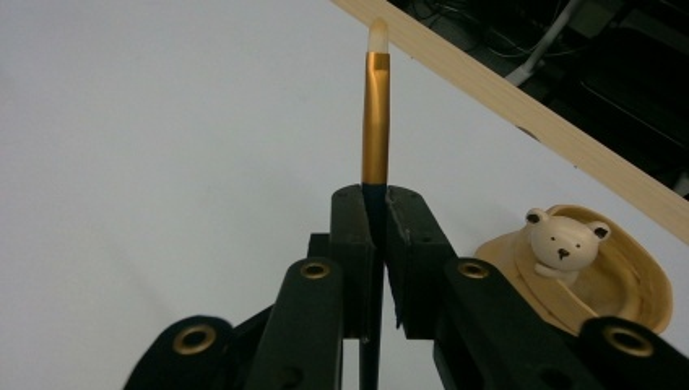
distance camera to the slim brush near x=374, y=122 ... 8.5 cm
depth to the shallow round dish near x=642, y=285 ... 19.9 cm
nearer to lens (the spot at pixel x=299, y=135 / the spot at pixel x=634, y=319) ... the spot at pixel x=634, y=319
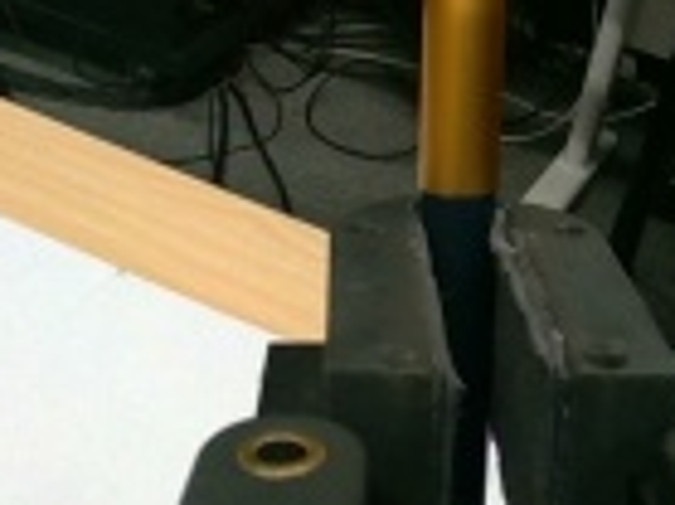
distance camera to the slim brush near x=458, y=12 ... 8.5 cm
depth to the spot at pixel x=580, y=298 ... 8.3 cm
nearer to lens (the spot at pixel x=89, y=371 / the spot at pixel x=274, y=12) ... the spot at pixel x=89, y=371
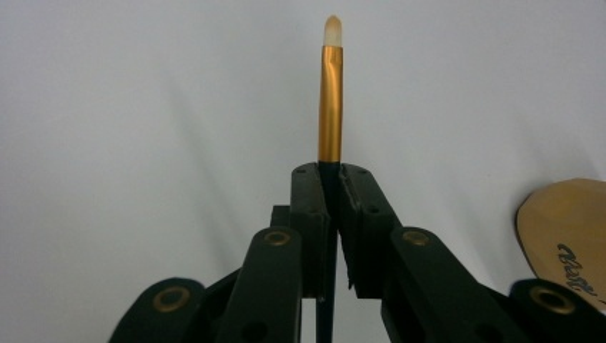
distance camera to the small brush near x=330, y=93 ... 8.3 cm
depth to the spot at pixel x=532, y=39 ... 24.3 cm
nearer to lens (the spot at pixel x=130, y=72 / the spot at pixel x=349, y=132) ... the spot at pixel x=130, y=72
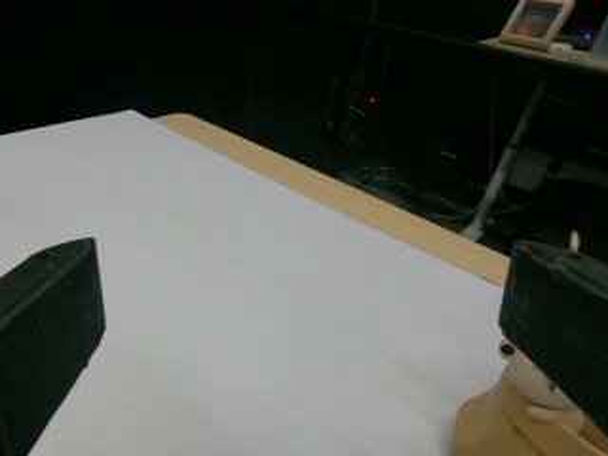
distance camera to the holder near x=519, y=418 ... 19.6 cm
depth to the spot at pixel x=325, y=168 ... 189.9 cm
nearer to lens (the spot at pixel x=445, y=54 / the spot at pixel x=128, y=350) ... the spot at pixel x=128, y=350
